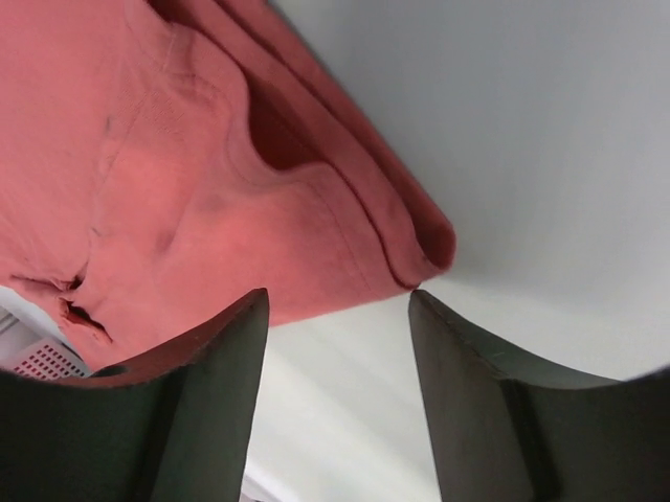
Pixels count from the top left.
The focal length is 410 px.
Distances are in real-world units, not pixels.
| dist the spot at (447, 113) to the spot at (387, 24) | 2.9 cm |
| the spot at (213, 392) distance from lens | 9.1 cm |
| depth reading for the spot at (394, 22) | 10.3 cm |
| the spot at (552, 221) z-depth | 12.0 cm |
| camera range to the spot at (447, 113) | 11.3 cm |
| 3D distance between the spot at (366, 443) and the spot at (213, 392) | 26.8 cm |
